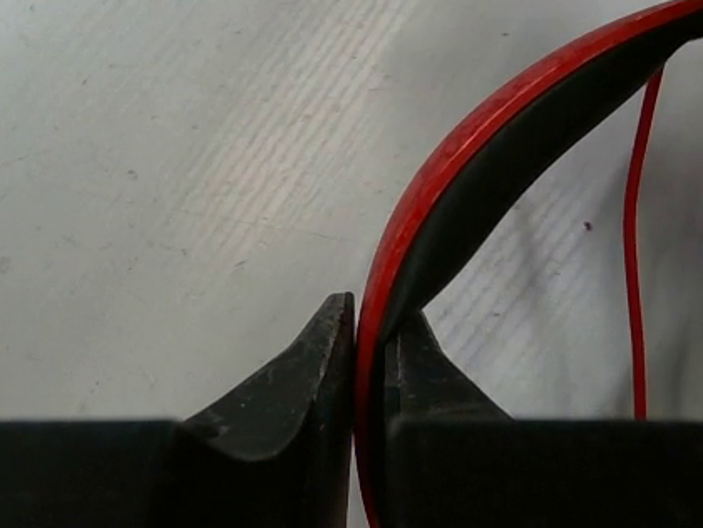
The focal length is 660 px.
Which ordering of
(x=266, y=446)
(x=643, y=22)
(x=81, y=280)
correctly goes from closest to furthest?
(x=266, y=446) → (x=643, y=22) → (x=81, y=280)

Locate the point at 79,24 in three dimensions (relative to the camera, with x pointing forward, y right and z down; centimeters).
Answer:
(17.9, -7.3, -6.4)

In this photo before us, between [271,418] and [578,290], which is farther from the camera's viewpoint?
[578,290]

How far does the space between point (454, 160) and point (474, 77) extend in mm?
84

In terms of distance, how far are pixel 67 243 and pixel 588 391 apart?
0.503 feet

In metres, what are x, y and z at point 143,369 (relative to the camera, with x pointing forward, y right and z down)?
(0.183, -0.056, 0.028)

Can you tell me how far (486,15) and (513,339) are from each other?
9.6 centimetres

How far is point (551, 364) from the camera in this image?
0.632 feet

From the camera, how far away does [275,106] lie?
0.184 m

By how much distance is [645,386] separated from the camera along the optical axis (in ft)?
0.641

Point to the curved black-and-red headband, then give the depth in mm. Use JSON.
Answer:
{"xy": [548, 91], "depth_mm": 112}

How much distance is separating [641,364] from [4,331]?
181mm

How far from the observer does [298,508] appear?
0.210 ft

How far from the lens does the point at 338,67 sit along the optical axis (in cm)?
18.5

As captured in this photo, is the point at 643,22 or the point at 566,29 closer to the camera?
the point at 643,22

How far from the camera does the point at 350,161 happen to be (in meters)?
0.186

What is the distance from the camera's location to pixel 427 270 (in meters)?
0.118

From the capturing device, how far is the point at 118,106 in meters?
0.180
